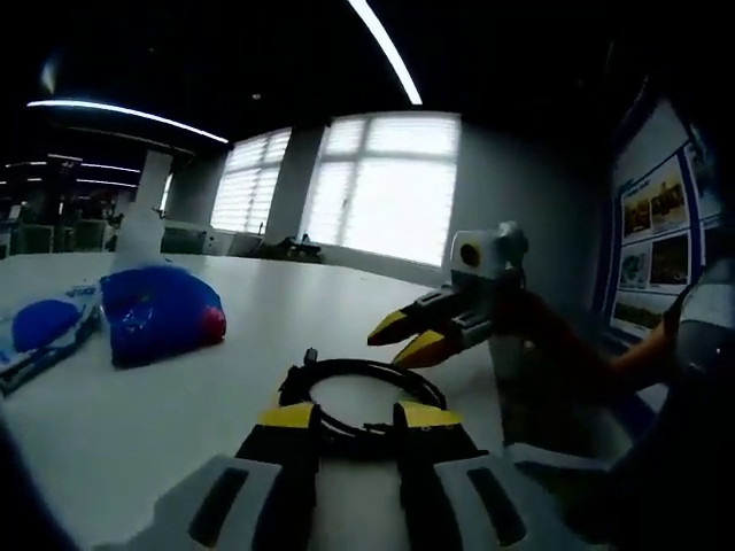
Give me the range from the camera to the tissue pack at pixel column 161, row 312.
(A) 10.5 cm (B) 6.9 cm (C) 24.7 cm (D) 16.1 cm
(D) 16.1 cm
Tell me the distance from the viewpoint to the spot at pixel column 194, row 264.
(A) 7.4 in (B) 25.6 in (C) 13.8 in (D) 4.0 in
(B) 25.6 in
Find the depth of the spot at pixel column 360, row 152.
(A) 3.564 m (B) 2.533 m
(B) 2.533 m
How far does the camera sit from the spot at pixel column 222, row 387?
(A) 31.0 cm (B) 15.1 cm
(B) 15.1 cm
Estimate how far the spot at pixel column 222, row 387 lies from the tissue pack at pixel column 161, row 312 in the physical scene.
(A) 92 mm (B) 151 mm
(A) 92 mm
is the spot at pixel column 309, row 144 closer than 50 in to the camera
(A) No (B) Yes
(A) No
